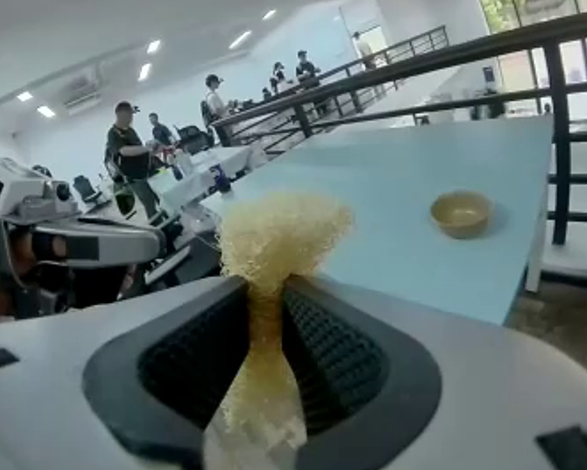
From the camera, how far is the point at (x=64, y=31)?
It's 152.8 centimetres away.
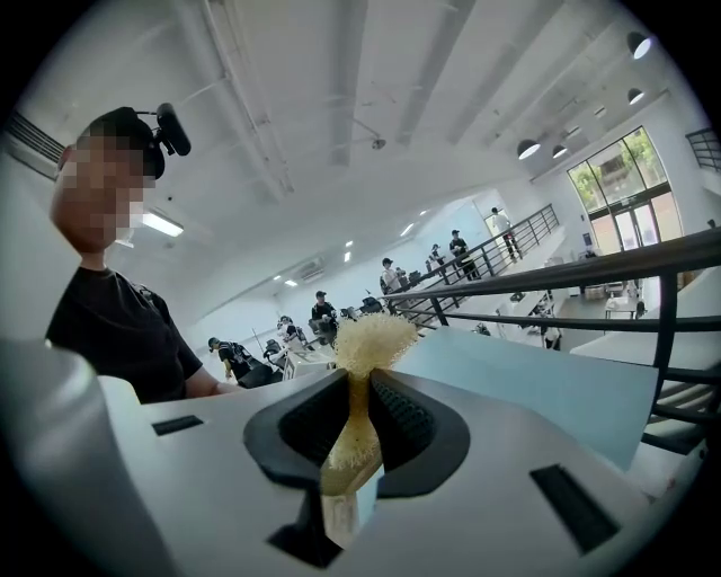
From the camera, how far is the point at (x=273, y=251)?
It's 277.4 centimetres away.
